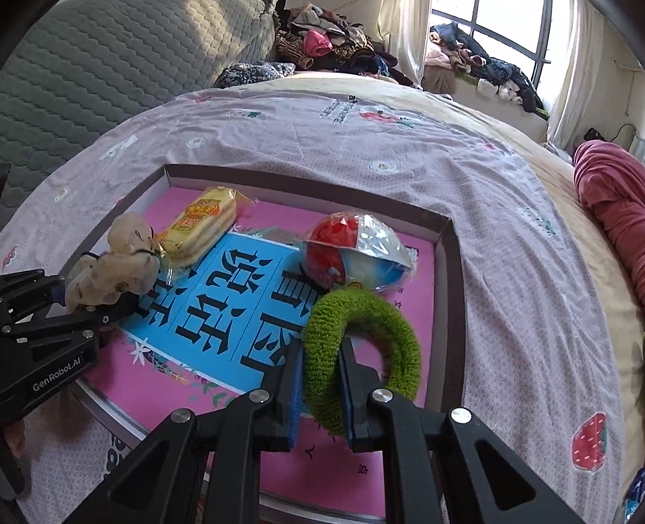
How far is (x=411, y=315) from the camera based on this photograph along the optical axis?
0.166 metres

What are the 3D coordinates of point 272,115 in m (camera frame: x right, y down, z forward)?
(-0.090, -0.267, 0.408)

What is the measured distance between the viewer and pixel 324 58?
1.190 meters

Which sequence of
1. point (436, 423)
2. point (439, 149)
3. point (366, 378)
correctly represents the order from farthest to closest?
point (439, 149) → point (366, 378) → point (436, 423)

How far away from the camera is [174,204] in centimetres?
23.4

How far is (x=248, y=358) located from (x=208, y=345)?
0.028m

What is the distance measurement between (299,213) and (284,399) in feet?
0.599

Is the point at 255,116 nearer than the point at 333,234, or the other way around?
the point at 333,234

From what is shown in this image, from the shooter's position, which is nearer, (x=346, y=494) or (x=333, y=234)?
(x=346, y=494)

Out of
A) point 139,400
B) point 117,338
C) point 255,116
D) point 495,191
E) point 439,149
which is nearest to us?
point 139,400

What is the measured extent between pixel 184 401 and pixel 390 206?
0.210 metres

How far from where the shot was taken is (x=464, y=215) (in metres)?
0.246

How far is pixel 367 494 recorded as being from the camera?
0.090 m

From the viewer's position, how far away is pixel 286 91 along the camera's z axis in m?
0.575

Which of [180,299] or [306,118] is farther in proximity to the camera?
[306,118]

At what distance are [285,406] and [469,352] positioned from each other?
0.143m

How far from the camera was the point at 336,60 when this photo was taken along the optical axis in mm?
1217

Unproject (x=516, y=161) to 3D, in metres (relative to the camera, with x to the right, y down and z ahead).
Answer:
(0.447, -0.244, 0.437)

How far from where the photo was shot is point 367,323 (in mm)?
141

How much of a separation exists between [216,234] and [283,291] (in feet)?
0.244

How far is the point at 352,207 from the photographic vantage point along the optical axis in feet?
0.726

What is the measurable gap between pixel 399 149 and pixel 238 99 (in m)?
0.441

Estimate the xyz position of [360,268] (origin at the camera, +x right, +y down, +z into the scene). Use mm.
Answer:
(21, 4, 143)
